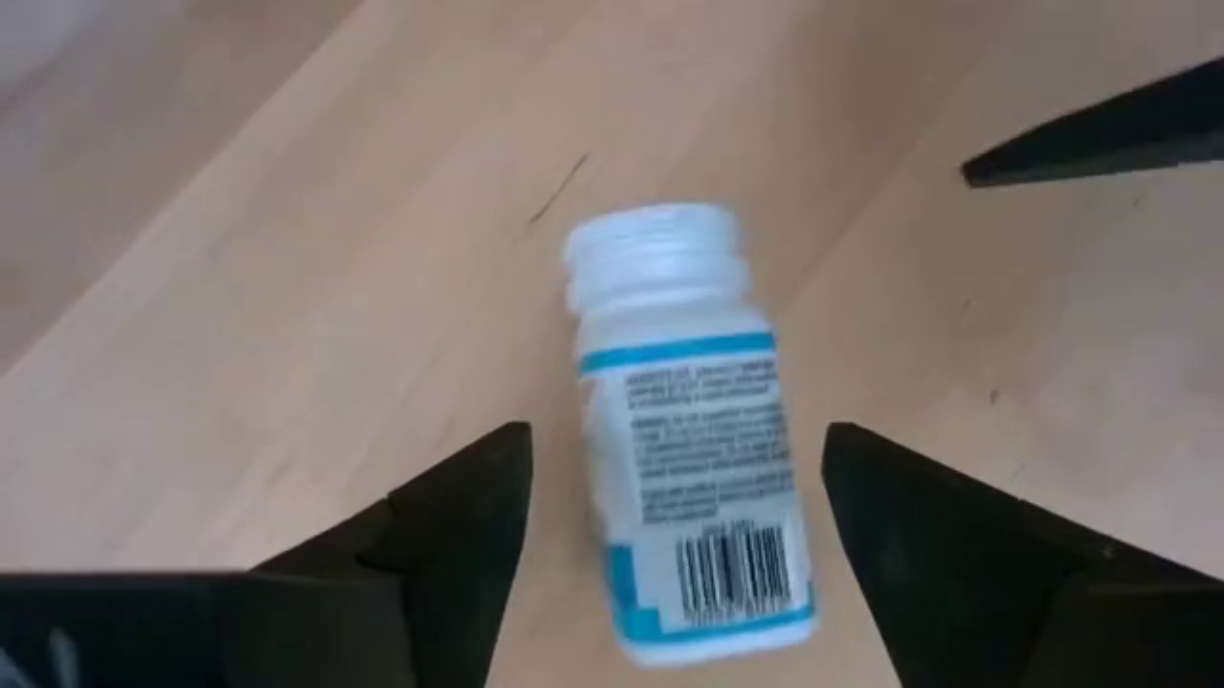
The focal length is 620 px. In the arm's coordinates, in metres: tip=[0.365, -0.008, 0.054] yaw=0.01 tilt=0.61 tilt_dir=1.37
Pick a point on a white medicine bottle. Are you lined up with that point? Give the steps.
White medicine bottle: at (689, 459)
Going straight down, the gripper lands at: (674, 457)
Error right in the image ~ 0.003 m
Error up in the image ~ 0.000 m
Image right, in the arm's axes = (cos(yaw), sin(yaw)) = (cos(0.01), sin(0.01)) = (1.000, 0.010)
Image up, in the arm's axes = (-sin(yaw), cos(yaw)) = (-0.010, 1.000)
Move = error right * image right + error up * image up = 0.003 * (1.000, 0.010) + 0.000 * (-0.010, 1.000) = (0.003, 0.000) m
Goal = tip + move = (0.365, -0.008) + (0.003, 0.000) = (0.368, -0.008) m
Length of the move = sqrt(0.003**2 + 0.000**2) = 0.003 m
Lined up (within 0.02 m)? 0.003 < 0.02, so yes
